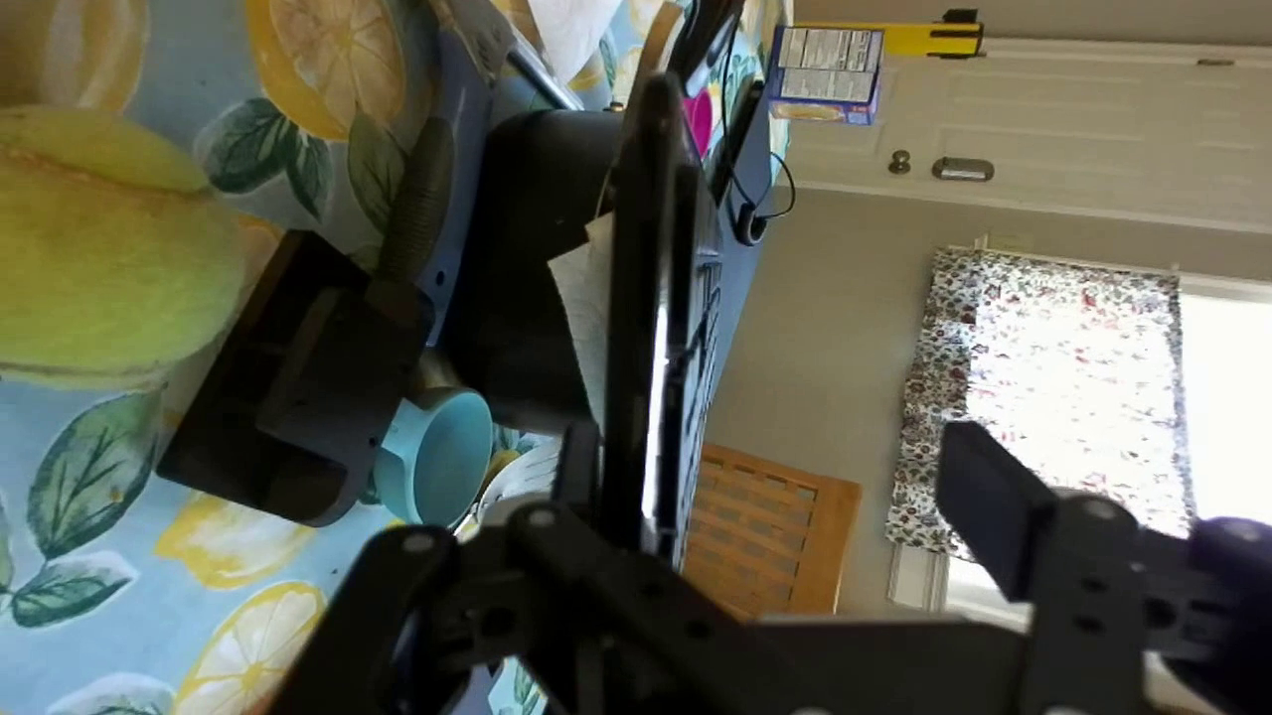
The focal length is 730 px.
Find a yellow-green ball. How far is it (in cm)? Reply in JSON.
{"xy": [121, 251], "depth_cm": 15.2}
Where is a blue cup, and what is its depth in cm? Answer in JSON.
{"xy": [439, 440], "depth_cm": 34.1}
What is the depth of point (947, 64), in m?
2.708
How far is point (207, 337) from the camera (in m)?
0.176
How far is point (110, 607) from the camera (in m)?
0.228
